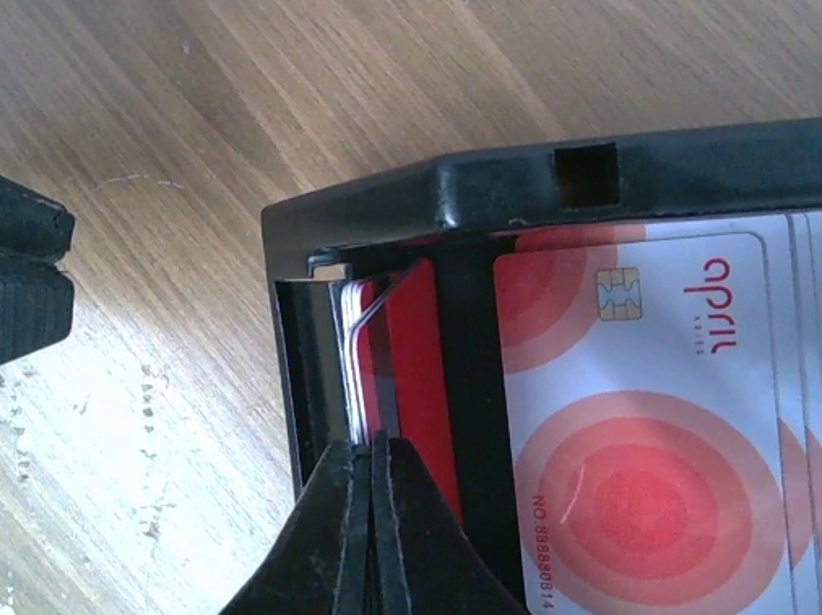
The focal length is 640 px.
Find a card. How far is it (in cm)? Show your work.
Location: (637, 343)
Endpoints: (516, 457), (776, 434)
Size in pixels = sqrt((776 - 516)**2 + (457 - 434)**2) = 261 px
Real size ~ 5.2 cm
Depth = focal length * real size / size in pixels = 640 * 5.2 / 261 = 12.8 cm
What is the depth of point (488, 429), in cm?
14.0
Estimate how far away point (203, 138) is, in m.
0.162
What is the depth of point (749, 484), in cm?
12.9
